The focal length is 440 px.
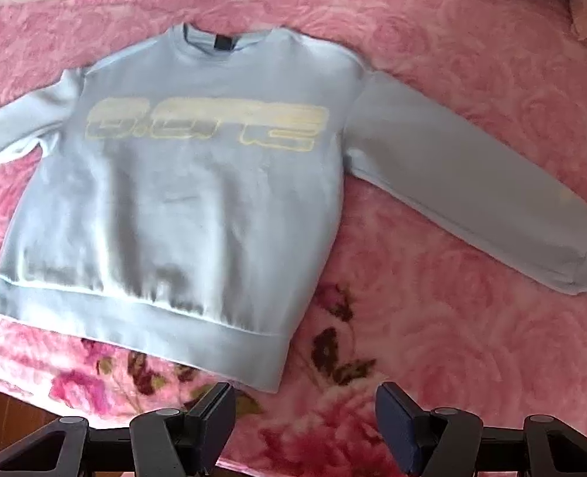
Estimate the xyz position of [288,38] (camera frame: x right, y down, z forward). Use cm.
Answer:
(-0.9, -32.4, 65.7)

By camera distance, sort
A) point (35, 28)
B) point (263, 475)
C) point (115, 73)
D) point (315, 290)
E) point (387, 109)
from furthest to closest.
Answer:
point (35, 28)
point (115, 73)
point (387, 109)
point (315, 290)
point (263, 475)

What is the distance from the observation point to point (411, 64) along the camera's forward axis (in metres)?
0.61

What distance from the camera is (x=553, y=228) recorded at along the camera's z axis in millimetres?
462

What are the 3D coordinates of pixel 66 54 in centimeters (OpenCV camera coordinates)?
(-45.0, -37.9, 73.8)

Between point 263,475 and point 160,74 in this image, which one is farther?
point 160,74

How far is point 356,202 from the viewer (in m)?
0.51

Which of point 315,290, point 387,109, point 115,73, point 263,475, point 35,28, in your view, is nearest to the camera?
point 263,475

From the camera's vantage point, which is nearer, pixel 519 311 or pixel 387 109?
pixel 519 311

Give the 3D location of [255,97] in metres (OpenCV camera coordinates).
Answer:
(-0.055, -0.204, 0.607)

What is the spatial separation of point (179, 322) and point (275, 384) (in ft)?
0.41

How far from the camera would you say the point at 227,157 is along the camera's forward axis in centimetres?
56.0

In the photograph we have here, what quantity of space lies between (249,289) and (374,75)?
14.32 inches

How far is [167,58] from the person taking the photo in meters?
0.67

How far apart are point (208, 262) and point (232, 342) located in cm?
9.9

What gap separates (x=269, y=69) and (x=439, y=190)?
316 mm

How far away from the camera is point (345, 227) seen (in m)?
0.50

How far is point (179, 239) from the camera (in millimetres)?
505

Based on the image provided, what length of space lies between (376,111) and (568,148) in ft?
0.93

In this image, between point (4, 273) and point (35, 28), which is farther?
point (35, 28)

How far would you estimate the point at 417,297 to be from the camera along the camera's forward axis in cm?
45.2

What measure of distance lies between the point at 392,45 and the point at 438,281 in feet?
1.30

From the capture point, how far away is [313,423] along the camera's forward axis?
0.40 metres
